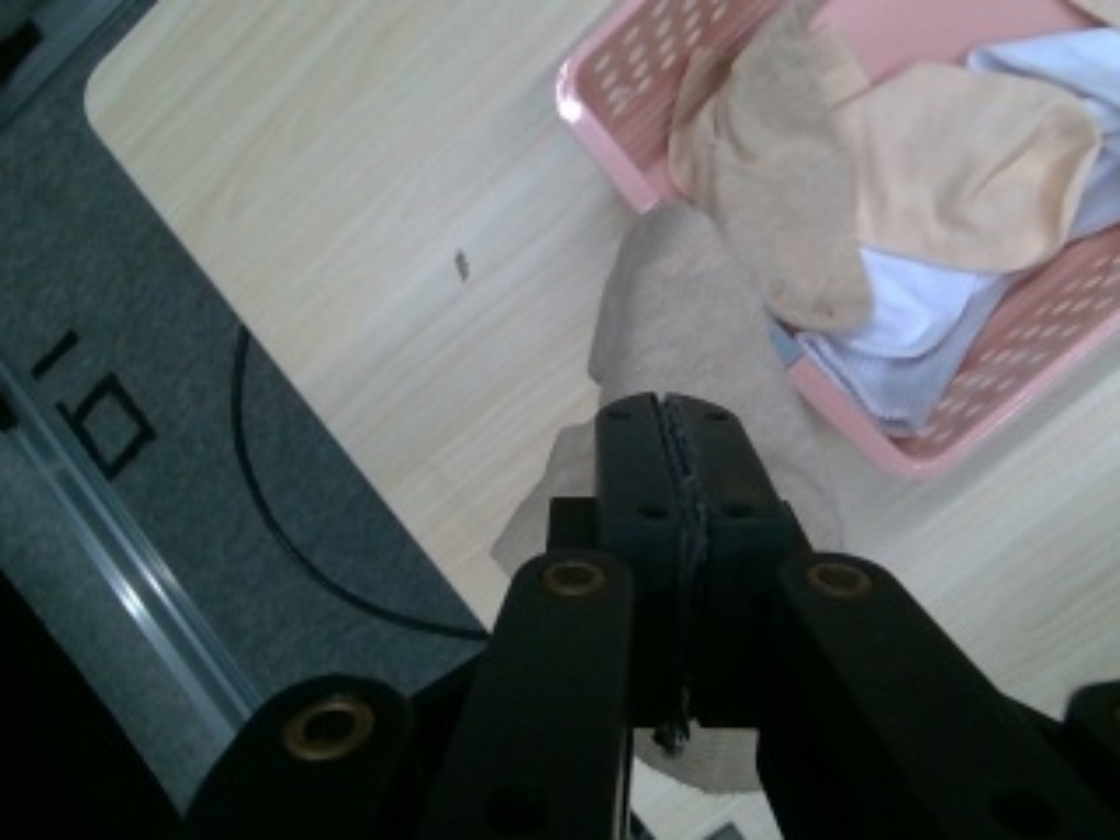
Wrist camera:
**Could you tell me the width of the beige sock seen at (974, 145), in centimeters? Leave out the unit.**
9.5

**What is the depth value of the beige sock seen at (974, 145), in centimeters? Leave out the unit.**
32.0

